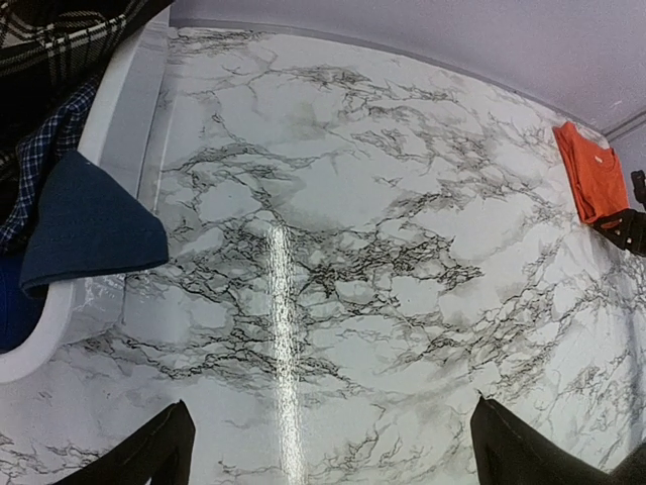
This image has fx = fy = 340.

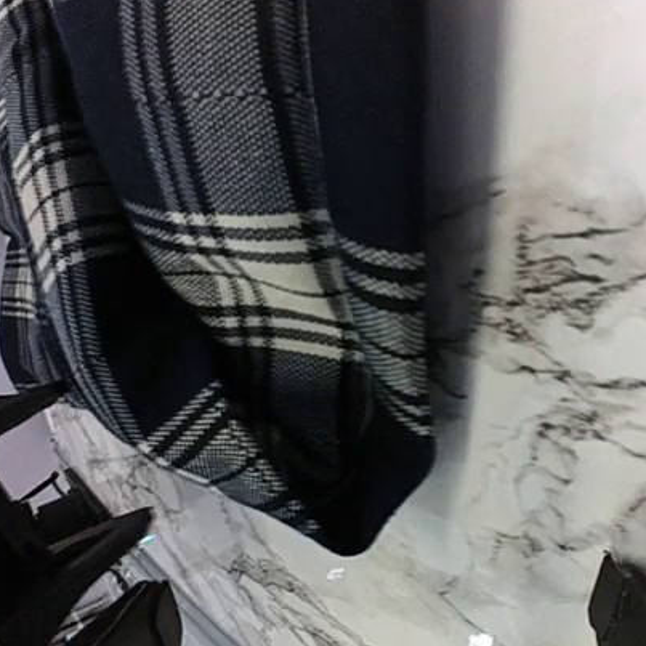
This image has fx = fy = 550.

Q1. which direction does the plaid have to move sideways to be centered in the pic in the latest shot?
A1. right

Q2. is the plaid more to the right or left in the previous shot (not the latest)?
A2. left

